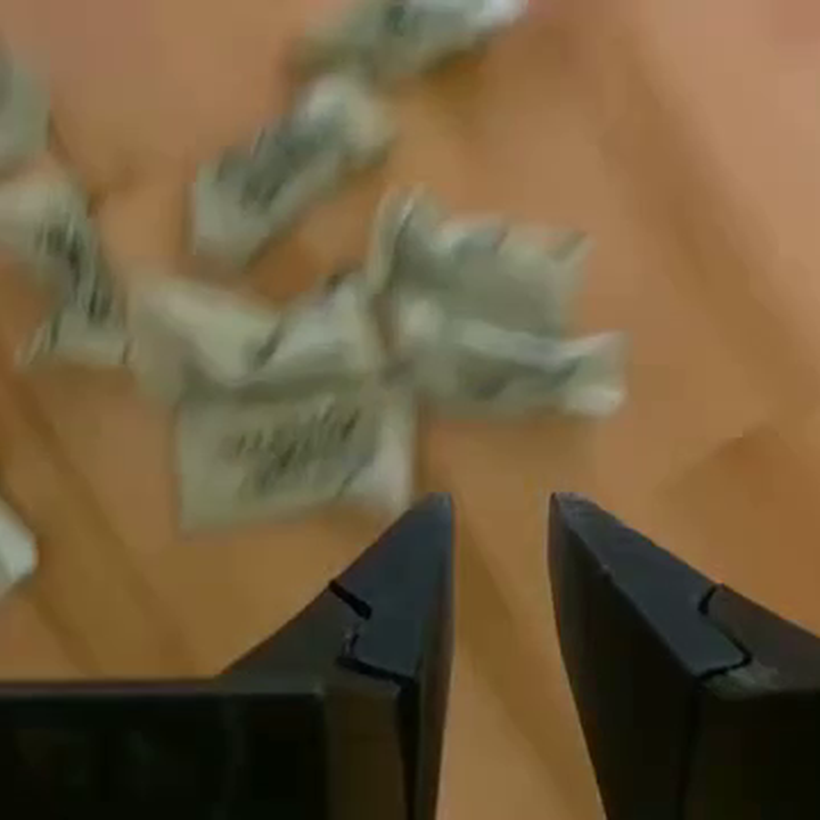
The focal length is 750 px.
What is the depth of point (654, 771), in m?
0.07
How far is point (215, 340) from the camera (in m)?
0.18
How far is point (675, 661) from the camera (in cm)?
6.5
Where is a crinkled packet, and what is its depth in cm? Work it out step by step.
Position in the image: (276, 174)
Opposite edges: (194, 240), (374, 100)
Size in pixels = √((374 - 194)² + (240 - 100)²) = 228 px
Physical size ≈ 5.7 cm
Distance = focal length · physical size / size in pixels = 750 · 5.7 / 228 = 18.8 cm
